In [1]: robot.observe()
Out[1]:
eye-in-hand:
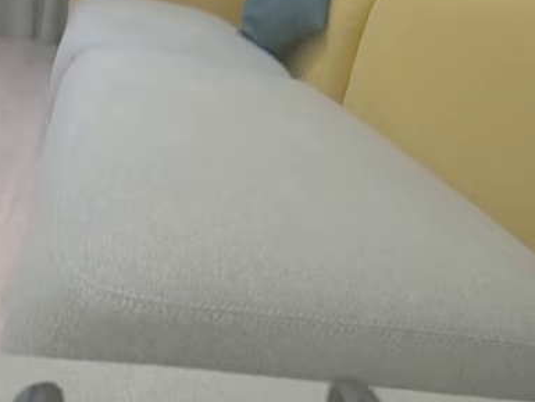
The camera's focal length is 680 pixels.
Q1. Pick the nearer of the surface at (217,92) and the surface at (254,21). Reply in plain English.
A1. The surface at (217,92) is in front.

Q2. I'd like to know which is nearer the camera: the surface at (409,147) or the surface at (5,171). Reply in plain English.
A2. The surface at (409,147) is closer.

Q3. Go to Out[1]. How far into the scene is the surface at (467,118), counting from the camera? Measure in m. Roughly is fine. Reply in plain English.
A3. Around 1.1 m.

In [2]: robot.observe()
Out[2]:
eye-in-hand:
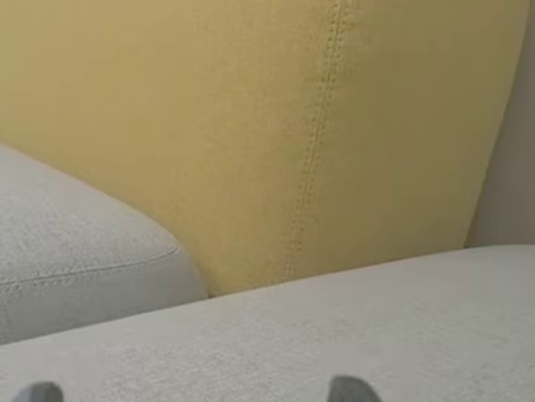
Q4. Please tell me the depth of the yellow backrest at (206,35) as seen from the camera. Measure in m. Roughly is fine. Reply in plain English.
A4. It's about 0.6 m away.

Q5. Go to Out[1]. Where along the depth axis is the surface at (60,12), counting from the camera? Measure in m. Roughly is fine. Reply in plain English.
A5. Roughly 3.5 m from the viewpoint.

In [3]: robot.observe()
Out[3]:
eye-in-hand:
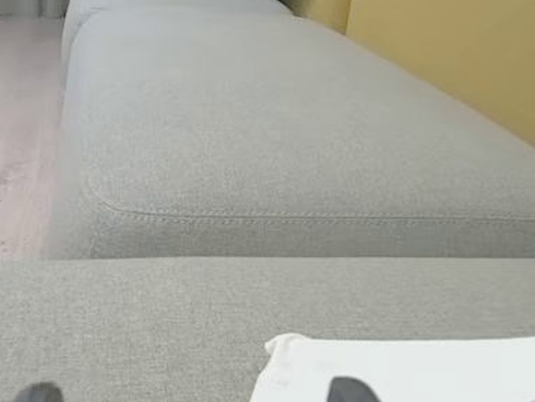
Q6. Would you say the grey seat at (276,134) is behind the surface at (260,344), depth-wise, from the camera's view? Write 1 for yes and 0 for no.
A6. 1

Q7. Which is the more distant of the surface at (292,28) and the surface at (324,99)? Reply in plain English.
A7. The surface at (292,28), by depth.

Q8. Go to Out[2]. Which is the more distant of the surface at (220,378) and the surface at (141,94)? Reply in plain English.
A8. The surface at (141,94) is farther.

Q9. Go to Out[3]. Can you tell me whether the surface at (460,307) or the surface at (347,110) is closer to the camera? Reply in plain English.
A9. The surface at (460,307) is closer to the camera.

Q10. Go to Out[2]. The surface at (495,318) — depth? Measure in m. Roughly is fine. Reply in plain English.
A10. Estimated at 0.4 m.

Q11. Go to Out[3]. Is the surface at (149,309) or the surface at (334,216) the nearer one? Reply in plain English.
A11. The closer one is the surface at (149,309).

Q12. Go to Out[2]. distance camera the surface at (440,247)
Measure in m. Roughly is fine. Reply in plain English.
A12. I'd estimate 0.7 m.

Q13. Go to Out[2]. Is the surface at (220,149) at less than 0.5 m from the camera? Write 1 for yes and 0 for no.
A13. 0

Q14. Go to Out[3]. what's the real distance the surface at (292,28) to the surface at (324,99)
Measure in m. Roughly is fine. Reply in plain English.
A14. Roughly 0.6 m.

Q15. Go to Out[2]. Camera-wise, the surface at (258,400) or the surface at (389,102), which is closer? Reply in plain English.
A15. I'd say the surface at (258,400).

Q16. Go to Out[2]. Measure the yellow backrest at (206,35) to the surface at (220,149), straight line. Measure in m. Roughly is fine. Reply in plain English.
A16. Straight line: 0.1 m.

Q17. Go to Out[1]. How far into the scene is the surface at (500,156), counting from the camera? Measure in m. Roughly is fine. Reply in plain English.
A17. Close to 1.0 m.

